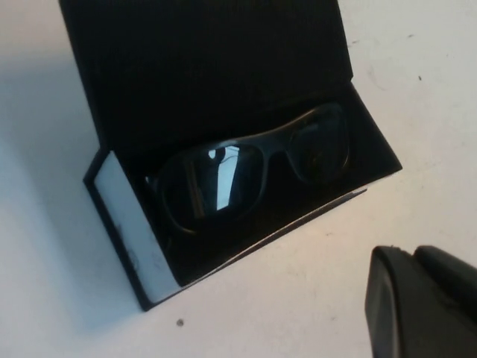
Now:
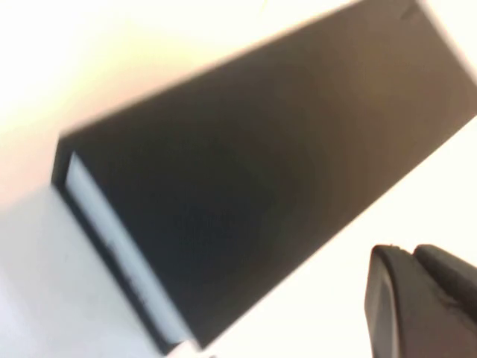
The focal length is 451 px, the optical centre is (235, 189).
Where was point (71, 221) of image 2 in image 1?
[96, 206]
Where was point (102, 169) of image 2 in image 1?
[128, 169]
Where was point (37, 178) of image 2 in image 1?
[78, 174]
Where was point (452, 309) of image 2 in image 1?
on the gripper
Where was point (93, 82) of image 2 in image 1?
hidden
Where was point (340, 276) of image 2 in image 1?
[283, 278]
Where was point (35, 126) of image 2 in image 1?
[82, 140]
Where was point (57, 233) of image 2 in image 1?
[86, 212]
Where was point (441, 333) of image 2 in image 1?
on the gripper
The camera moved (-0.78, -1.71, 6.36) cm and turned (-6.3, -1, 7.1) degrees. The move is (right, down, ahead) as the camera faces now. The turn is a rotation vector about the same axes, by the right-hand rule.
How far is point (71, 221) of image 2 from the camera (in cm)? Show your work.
In image 1: (96, 206)
Lens distortion: small
Corrected for the turn = (96, 206) rotated by (6.3, 1, -7.1) degrees = (105, 173)
Shift in y = 173 - 221 = -48 px
Pixels from centre = 173 - 189 = -16 px
Depth = (focal length × move down - pixels from centre × move ahead) / shift = (451 × (-1.71) - (-16) × 6.36) / (-48) = (-771.21 - (-101.76)) / (-48) = -669.45 / (-48) = 13.9 cm
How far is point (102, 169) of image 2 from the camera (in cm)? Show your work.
In image 1: (128, 169)
Lens distortion: small
Corrected for the turn = (128, 169) rotated by (6.3, 1, -7.1) degrees = (131, 132)
Shift in y = 132 - 169 = -37 px
Pixels from centre = 132 - 189 = -57 px
Depth = (focal length × move down - pixels from centre × move ahead) / shift = (451 × (-1.71) - (-57) × 6.36) / (-37) = (-771.21 - (-362.52)) / (-37) = -408.69 / (-37) = 11.0 cm
